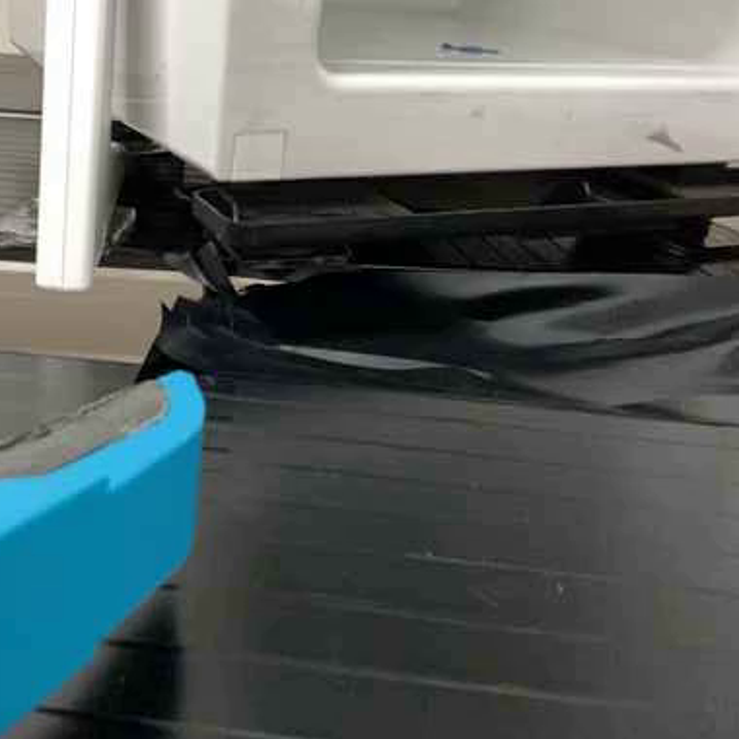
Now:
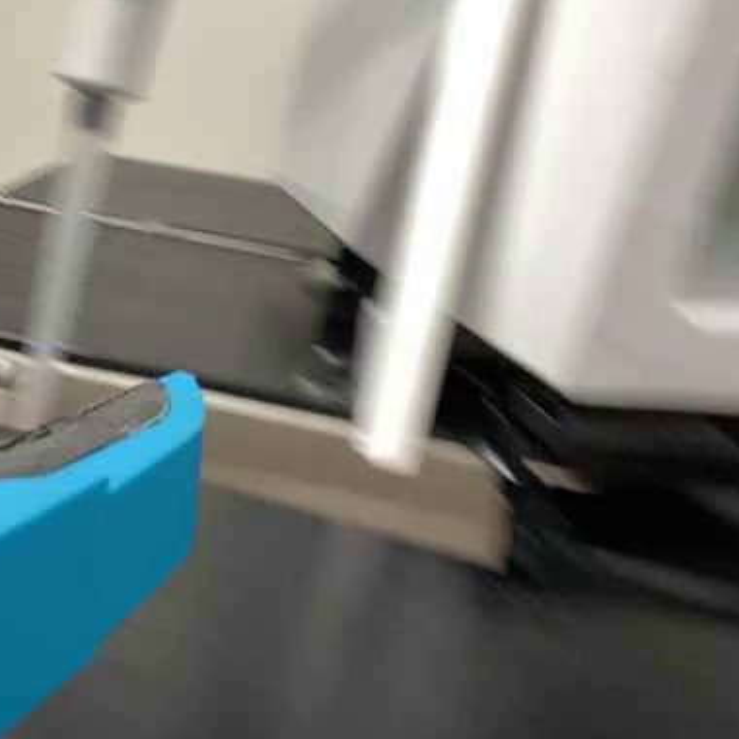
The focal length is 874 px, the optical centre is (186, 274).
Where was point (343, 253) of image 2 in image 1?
hidden
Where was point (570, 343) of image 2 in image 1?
[219, 129]
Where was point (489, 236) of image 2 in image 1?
[147, 29]
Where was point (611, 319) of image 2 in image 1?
[254, 92]
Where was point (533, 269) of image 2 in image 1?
[182, 53]
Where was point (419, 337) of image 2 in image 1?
[70, 144]
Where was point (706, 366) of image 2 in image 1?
[363, 132]
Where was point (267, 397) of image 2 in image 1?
out of view
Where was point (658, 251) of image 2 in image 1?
[288, 9]
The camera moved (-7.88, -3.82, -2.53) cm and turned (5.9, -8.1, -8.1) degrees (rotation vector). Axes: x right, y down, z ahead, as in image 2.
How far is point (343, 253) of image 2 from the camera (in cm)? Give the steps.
In image 1: hidden, so can't triangulate
Estimated depth ≈ 56.2 cm
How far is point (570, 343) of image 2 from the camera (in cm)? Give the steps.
In image 1: (219, 129)
Lens distortion: small
Without the rotation = (219, 129) rotated by (-5.9, 8.1, 8.1) degrees = (357, 233)
Parallax in x = 357 - 570 = -213 px
Pixels from centre = 357 - 186 = 171 px
Depth = (focal length * move right - pixels from centre * move ahead) / parallax = (874 * (-7.88) - 171 * (-2.53)) / (-213) = (-6887.12 - (-432.63)) / (-213) = -6454.49 / (-213) = 30.3 cm
